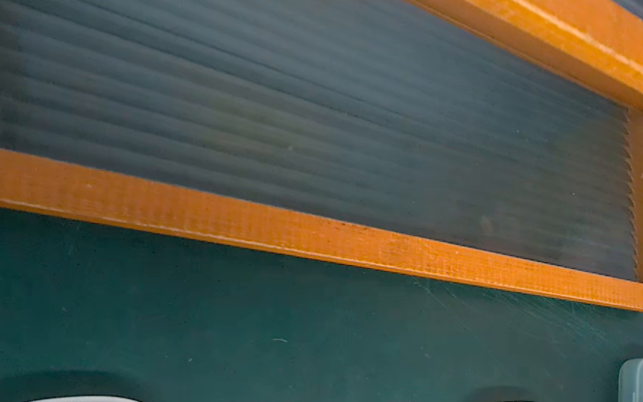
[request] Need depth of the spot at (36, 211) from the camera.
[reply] 21.7cm
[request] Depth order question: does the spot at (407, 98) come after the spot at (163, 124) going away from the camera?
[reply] yes
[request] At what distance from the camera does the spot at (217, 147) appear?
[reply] 26.0cm
